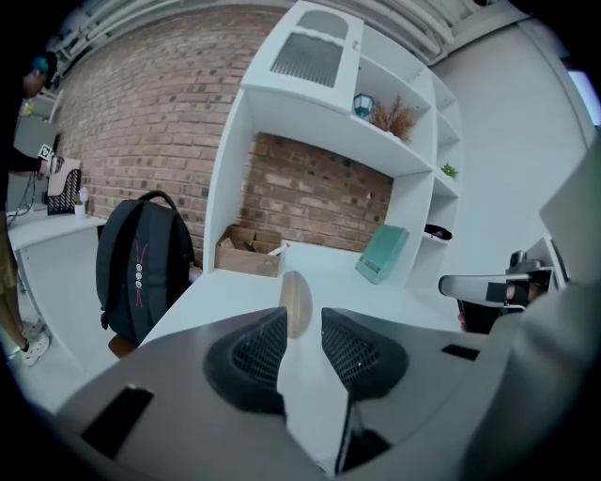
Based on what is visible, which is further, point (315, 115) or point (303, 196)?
point (303, 196)

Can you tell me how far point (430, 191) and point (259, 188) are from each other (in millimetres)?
704

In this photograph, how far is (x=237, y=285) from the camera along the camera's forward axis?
33.8 centimetres

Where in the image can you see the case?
[295, 292]

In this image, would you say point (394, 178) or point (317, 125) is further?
point (394, 178)

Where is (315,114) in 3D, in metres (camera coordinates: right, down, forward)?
(0.041, -0.359, 0.331)

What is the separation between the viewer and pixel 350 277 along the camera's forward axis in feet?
1.82

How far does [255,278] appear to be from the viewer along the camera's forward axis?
0.39 metres

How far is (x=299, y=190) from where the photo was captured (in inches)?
24.85

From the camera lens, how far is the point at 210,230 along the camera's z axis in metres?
0.32

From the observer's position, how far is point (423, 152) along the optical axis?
0.43 meters

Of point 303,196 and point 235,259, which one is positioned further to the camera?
point 303,196

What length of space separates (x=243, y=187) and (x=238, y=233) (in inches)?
9.22

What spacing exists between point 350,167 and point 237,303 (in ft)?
2.42

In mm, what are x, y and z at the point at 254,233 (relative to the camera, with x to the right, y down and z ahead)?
(-160, -17, 472)

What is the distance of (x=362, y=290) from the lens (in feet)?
1.51

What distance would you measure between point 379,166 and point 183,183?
90.7 cm

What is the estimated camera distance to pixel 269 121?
16.03 inches
